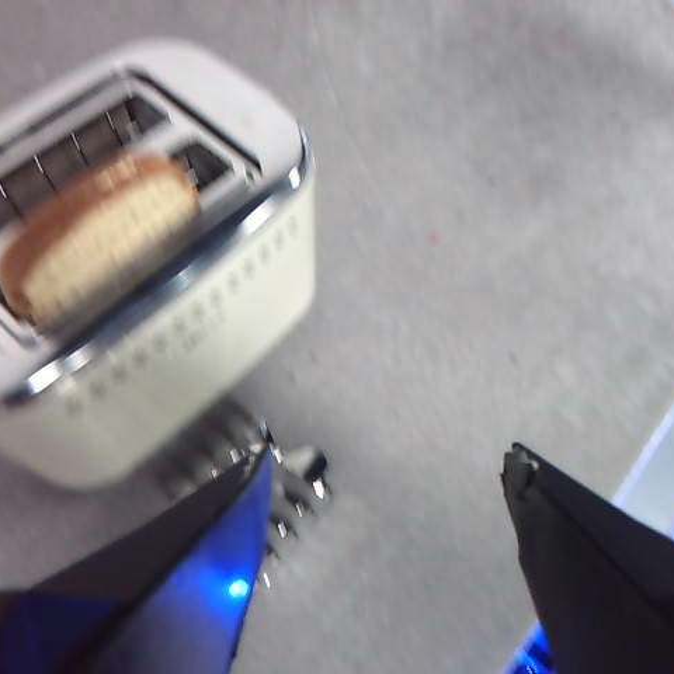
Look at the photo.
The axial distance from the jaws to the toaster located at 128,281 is 20.6 cm.
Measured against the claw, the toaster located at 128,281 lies left.
